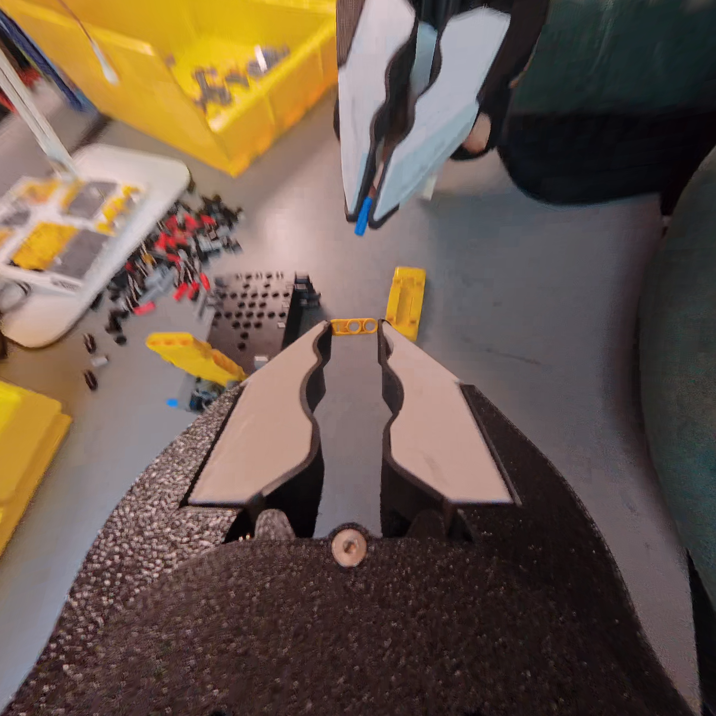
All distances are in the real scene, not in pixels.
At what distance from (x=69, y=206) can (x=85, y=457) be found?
257 millimetres

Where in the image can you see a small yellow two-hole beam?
(354,326)

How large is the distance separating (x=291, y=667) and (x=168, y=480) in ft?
0.148

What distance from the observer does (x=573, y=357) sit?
19.4cm

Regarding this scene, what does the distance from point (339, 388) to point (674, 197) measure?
0.970 ft

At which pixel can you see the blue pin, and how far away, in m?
[361, 222], 0.132 m

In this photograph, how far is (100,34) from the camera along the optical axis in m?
0.228

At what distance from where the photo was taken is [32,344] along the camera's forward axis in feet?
0.823

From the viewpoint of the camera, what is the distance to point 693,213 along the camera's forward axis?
0.171 meters

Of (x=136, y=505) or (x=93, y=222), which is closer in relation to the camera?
(x=136, y=505)

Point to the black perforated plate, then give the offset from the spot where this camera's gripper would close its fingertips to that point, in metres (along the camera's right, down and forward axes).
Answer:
[251, 310], offset (-0.074, -0.019, 0.058)

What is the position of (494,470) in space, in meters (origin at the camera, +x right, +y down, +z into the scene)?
(0.032, 0.026, 0.070)

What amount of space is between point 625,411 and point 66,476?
0.363 metres

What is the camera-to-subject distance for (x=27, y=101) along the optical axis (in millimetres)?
262

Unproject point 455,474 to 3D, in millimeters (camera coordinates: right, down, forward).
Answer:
(22, 27, 69)

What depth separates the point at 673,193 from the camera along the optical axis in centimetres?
23.2

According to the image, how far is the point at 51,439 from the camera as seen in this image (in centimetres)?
20.7

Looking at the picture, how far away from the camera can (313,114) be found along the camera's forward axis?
32.9 centimetres

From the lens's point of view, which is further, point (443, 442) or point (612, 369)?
point (612, 369)

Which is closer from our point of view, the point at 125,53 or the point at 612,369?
the point at 612,369
